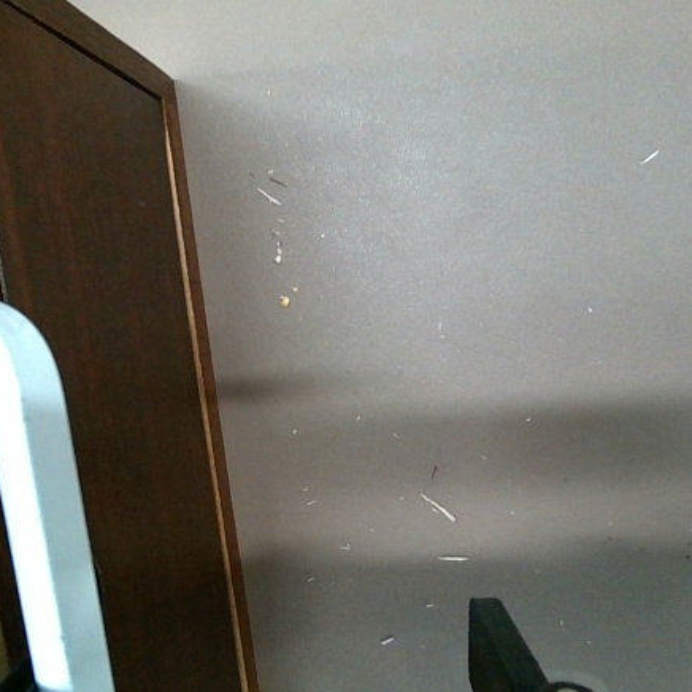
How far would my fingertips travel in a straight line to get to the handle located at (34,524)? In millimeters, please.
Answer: about 82 mm
